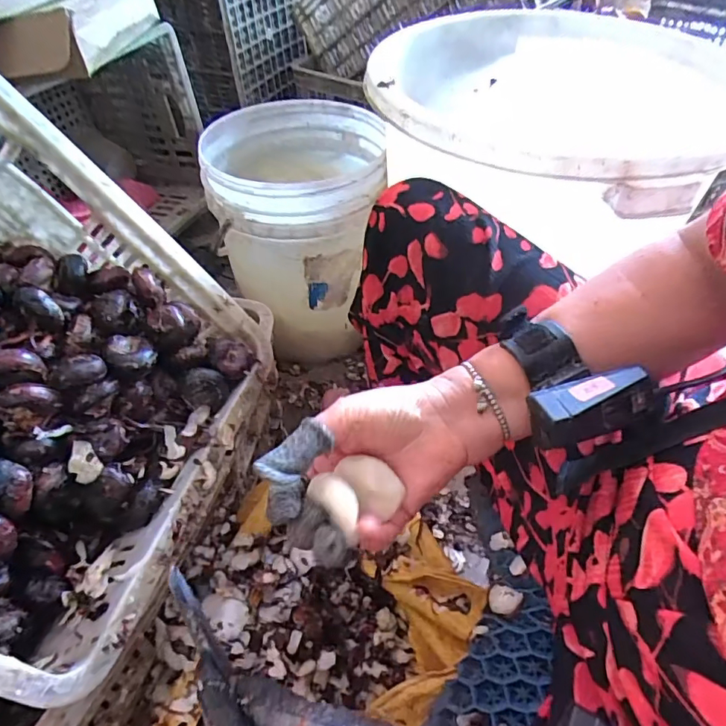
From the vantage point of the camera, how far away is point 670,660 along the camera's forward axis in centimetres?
24.1

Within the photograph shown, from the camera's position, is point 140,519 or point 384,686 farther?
point 384,686

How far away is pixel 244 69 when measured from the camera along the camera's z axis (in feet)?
4.28

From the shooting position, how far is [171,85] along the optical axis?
1149mm

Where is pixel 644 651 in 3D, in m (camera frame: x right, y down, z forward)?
(0.141, 0.145, 0.257)

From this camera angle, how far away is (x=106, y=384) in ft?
1.48

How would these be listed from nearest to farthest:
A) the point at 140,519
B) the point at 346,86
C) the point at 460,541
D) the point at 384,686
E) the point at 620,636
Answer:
1. the point at 620,636
2. the point at 140,519
3. the point at 384,686
4. the point at 460,541
5. the point at 346,86

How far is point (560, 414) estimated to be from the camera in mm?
278

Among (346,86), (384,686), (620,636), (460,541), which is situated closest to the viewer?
(620,636)

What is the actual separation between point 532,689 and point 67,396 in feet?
1.41

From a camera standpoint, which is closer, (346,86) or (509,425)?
(509,425)

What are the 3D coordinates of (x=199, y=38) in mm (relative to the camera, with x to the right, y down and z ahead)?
(-402, -798, 1260)

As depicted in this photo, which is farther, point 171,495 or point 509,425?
point 171,495

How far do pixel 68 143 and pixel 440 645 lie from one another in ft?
1.88

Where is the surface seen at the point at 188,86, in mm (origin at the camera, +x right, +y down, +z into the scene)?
(-389, -614, 1140)

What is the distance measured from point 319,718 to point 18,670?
20.1cm

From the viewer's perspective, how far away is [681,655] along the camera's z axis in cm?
23.6

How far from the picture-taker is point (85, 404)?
17.37 inches

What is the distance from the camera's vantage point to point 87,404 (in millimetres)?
442

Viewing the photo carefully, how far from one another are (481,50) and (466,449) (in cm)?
73.9

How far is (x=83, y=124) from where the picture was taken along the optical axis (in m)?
1.18

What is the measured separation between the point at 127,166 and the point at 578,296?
49.82 inches

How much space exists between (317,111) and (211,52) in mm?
567
